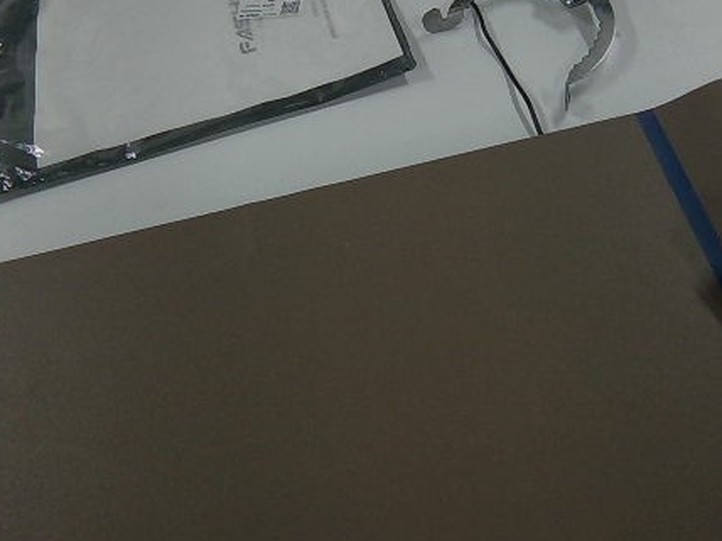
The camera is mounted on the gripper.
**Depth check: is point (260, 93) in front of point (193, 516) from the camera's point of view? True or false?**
false

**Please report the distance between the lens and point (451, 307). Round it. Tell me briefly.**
Point (451, 307) is at a depth of 15 inches.

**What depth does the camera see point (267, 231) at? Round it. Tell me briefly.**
The picture puts point (267, 231) at a depth of 17 inches.

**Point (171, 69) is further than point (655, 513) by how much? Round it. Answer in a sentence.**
Relative to the camera, point (171, 69) is deeper than point (655, 513) by 14 inches.

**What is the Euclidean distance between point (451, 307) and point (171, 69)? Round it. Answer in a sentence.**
The actual distance between point (451, 307) and point (171, 69) is close to 16 inches.

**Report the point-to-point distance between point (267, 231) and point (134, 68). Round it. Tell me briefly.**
The estimated distance from point (134, 68) to point (267, 231) is 13 inches.

